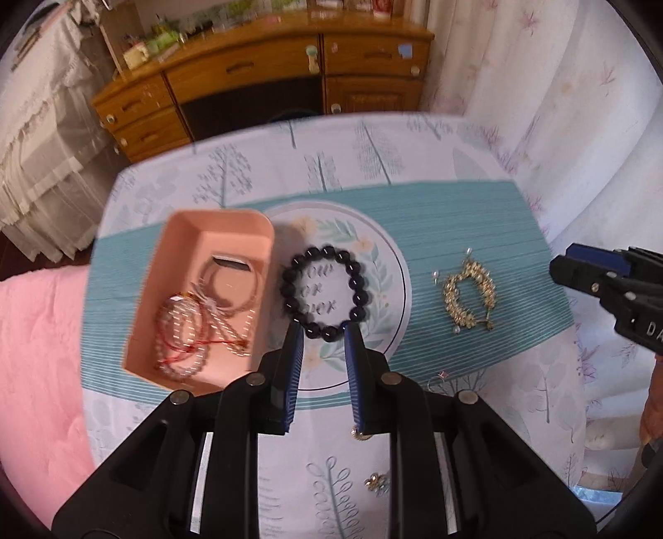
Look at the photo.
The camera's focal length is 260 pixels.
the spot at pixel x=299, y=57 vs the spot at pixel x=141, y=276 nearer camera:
The spot at pixel x=141, y=276
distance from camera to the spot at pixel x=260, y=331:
0.194m
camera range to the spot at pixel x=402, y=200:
0.288m
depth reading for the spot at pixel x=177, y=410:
0.059m
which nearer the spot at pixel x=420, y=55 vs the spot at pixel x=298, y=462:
The spot at pixel x=298, y=462
